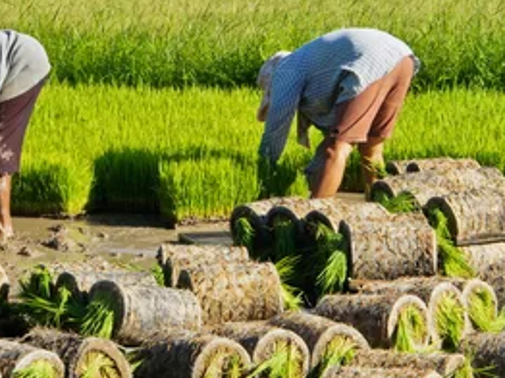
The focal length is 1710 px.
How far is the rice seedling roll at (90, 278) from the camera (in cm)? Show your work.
Edge pixels: (55, 283), (157, 283)
Physical size ~ 36.1 cm
Apparent size = 157 - 55 = 102 px
Distance from the camera = focal length * physical size / apparent size = 1710 * 36.1 / 102 = 605.2 cm
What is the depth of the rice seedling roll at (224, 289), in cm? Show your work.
Edge pixels: (177, 286), (278, 274)
Physical size ~ 36.8 cm
Apparent size = sqrt((278 - 177)**2 + (286 - 274)**2) = 102 px
Distance from the camera = focal length * physical size / apparent size = 1710 * 36.8 / 102 = 616.9 cm
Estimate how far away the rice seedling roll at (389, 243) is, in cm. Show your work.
Edge pixels: (345, 247), (437, 247)
Physical size ~ 35.8 cm
Apparent size = 437 - 345 = 92 px
Distance from the camera = focal length * physical size / apparent size = 1710 * 35.8 / 92 = 665.4 cm
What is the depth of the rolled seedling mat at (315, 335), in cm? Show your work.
Edge pixels: (269, 320), (370, 348)
Physical size ~ 34.1 cm
Apparent size = sqrt((370 - 269)**2 + (348 - 320)**2) = 105 px
Distance from the camera = focal length * physical size / apparent size = 1710 * 34.1 / 105 = 555.3 cm
